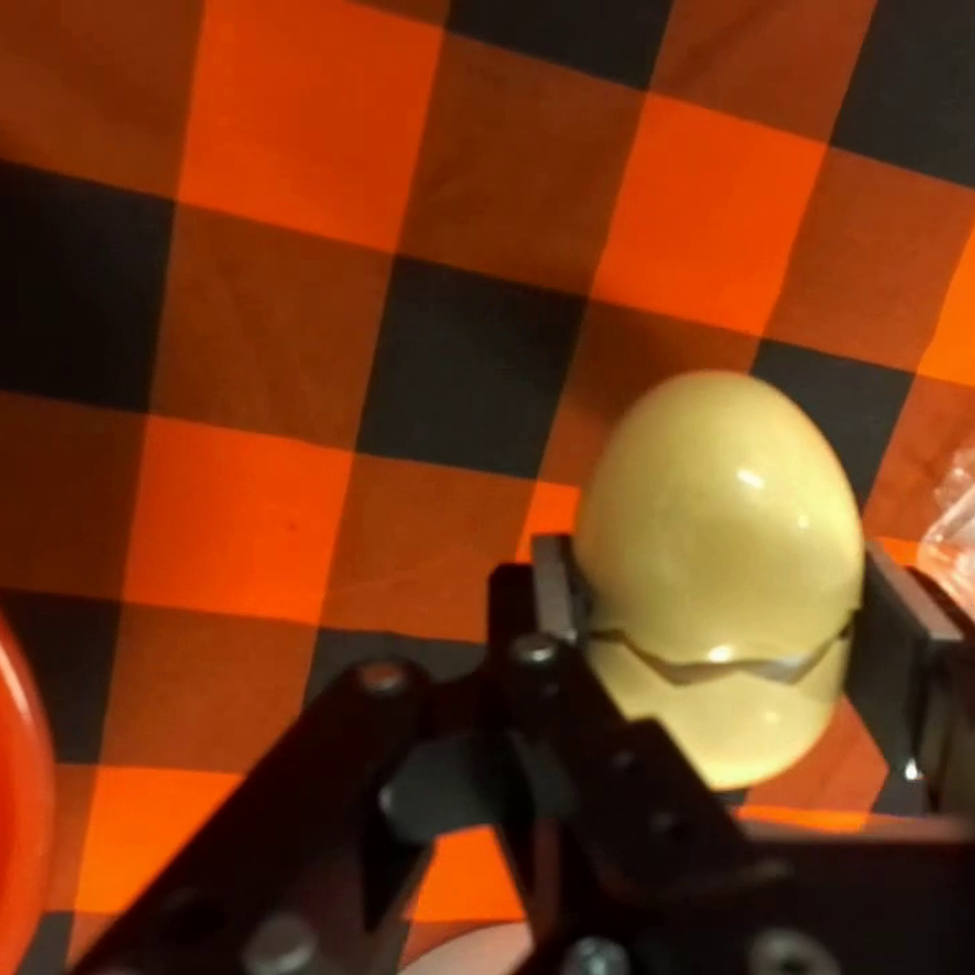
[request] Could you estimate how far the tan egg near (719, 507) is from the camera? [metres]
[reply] approx. 0.146 m
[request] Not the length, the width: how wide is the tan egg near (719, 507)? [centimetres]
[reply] approx. 4.2 cm
